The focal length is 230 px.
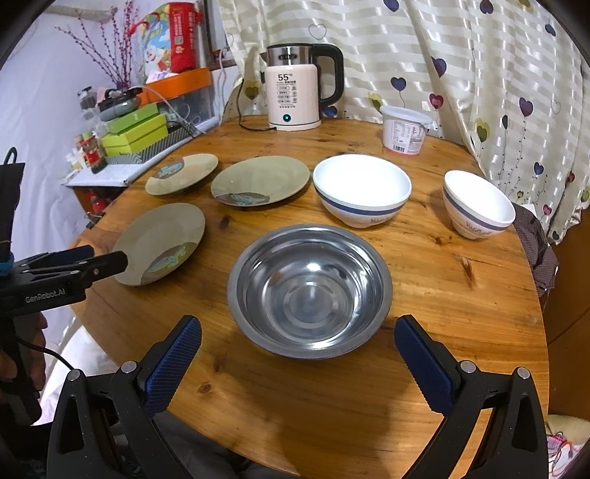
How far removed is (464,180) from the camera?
0.843ft

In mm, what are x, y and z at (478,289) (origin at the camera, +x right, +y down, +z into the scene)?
(207, 54, 195)

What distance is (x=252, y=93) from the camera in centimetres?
70.0

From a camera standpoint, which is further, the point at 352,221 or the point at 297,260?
the point at 352,221

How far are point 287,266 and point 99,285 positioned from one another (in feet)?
0.871

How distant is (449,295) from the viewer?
0.643 feet

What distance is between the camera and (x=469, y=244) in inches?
9.60

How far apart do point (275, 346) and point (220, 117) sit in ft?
2.953

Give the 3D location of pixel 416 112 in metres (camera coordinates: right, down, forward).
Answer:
(0.271, -0.289, 0.412)

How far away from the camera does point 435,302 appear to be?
0.193m

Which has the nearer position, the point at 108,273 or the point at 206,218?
the point at 108,273

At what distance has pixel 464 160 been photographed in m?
0.444

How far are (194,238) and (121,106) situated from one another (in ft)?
1.981

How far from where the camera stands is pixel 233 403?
142 millimetres

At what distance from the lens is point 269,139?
0.512m

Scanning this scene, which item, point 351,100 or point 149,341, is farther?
point 351,100

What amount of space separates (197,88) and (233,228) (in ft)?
2.251

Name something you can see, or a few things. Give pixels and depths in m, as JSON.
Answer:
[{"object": "wide white bowl", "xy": [361, 188], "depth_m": 0.276}, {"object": "smaller white bowl", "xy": [477, 204], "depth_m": 0.252}, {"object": "steel bowl", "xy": [310, 290], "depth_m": 0.211}]
